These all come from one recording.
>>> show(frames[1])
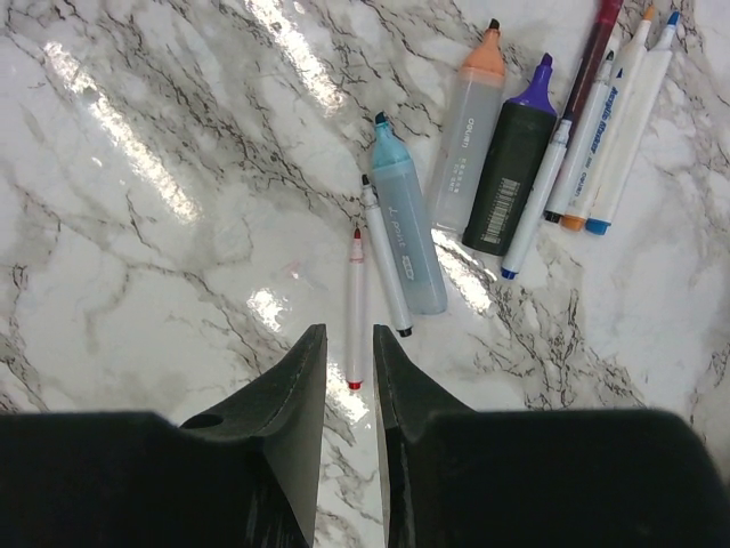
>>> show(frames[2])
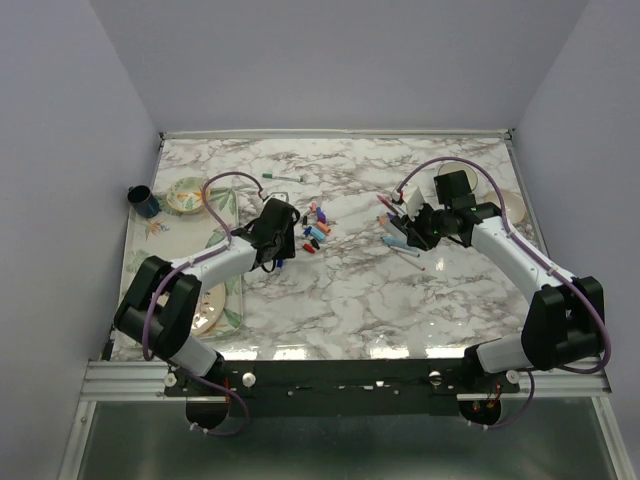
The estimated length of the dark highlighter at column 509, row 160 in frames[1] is 99 millimeters.
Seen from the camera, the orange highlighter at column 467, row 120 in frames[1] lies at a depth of 215 millimeters.
